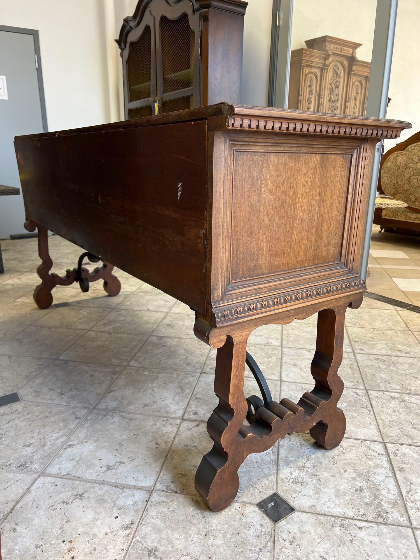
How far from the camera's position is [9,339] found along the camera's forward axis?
217 cm

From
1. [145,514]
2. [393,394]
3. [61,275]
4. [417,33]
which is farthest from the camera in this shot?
[417,33]

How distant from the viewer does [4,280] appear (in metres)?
3.20

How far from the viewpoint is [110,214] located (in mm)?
1287

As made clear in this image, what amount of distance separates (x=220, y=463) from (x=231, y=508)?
0.14 m

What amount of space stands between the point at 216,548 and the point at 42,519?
453 millimetres

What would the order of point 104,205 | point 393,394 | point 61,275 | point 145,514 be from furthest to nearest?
point 61,275, point 393,394, point 104,205, point 145,514

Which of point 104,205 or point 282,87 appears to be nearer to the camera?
point 104,205

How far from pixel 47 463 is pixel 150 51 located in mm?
3519

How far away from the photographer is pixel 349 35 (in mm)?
2912

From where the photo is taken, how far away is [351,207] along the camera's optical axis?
44.4 inches

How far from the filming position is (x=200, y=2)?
9.01 ft

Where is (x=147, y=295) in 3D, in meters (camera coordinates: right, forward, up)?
(-0.43, 2.88, -0.11)

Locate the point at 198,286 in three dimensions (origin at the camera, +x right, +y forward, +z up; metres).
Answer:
(-0.03, 0.93, -0.01)

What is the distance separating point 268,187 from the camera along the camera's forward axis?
3.07 ft

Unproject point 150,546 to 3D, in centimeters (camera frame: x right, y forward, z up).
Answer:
(-14, 98, -63)

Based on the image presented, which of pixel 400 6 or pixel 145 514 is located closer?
pixel 145 514

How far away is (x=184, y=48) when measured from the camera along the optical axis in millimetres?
3086

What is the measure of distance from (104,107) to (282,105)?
103 inches

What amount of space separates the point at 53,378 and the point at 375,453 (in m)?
1.30

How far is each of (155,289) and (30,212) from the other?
1.06m

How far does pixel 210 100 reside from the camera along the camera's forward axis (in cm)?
293

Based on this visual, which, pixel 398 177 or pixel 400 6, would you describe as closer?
pixel 400 6
